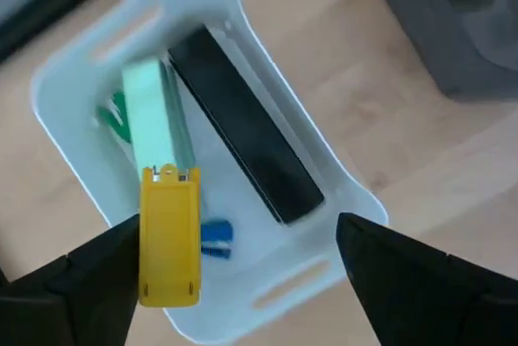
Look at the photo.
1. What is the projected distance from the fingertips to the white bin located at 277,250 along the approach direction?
The axial distance from the jaws to the white bin located at 277,250 is 0.128 meters.
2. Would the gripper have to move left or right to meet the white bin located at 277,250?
To center on the white bin located at 277,250, the arm must translate right.
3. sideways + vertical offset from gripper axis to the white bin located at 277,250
Aligning the claw with the white bin located at 277,250 in the end effector's frame takes 0.042 meters to the right and 0.097 meters down.
